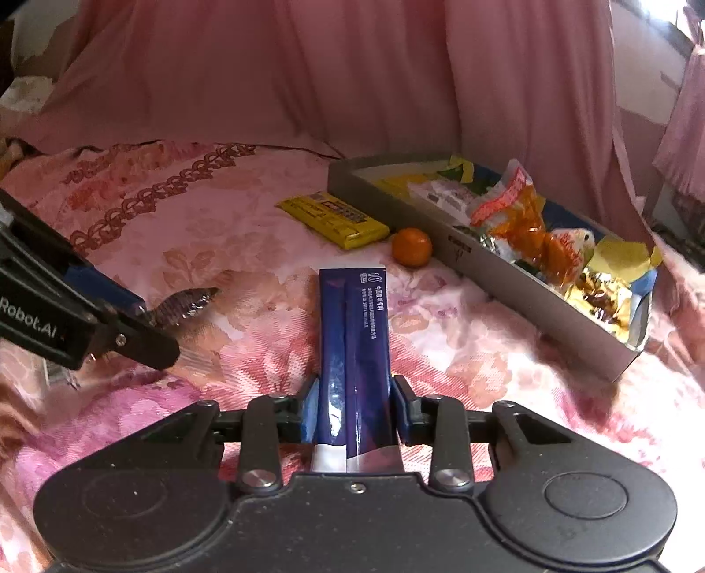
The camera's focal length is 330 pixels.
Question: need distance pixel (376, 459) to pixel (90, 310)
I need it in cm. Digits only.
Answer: 11.9

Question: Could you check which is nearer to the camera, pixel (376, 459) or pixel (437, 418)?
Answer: pixel (437, 418)

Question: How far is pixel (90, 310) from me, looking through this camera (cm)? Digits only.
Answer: 9.1

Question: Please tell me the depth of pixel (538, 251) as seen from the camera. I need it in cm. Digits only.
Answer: 24.2

